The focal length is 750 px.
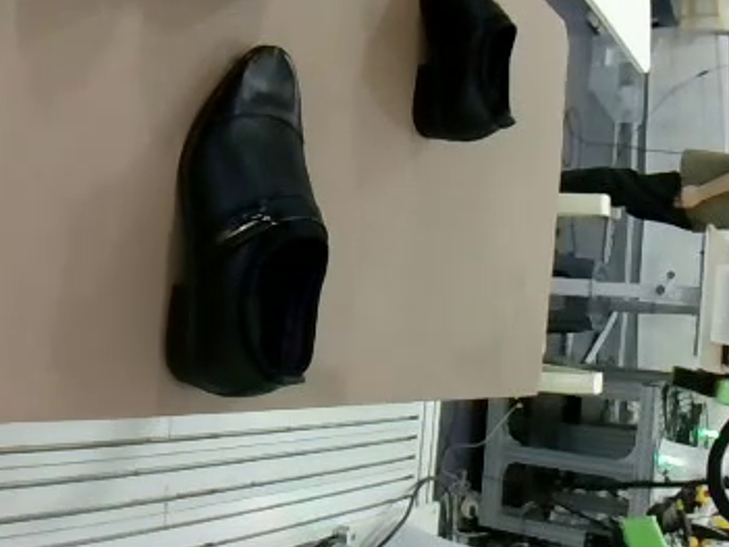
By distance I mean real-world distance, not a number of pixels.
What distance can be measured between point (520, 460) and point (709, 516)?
89.2 cm

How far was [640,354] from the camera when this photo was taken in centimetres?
414.5

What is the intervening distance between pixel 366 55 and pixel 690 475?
2235mm

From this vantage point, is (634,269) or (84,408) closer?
(84,408)

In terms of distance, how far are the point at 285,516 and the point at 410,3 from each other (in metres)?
0.60

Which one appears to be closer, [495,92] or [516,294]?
[495,92]

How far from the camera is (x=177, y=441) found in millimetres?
730

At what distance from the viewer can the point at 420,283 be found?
2.711 feet

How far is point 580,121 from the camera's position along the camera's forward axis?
13.188 ft

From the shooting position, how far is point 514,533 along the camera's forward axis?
8.959 ft

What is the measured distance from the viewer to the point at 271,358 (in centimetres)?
51.2

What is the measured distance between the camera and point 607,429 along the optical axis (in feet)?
9.17

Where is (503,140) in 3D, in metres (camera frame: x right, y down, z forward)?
(0.182, -0.178, 0.979)

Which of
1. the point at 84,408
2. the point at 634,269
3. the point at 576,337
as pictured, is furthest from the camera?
the point at 634,269

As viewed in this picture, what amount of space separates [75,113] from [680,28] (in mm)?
4732

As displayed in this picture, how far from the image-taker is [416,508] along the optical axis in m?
1.09

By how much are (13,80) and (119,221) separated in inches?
4.90

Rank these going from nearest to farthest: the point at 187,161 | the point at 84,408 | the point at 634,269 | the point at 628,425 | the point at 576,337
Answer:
the point at 84,408
the point at 187,161
the point at 628,425
the point at 576,337
the point at 634,269

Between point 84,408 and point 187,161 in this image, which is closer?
point 84,408

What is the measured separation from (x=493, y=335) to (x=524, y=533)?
2078 mm

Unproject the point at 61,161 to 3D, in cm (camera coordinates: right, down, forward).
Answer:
(-19.7, -7.5, 46.3)

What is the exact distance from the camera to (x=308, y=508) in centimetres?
89.3

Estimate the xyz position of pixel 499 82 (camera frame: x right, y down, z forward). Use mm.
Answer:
(138, -200, 761)
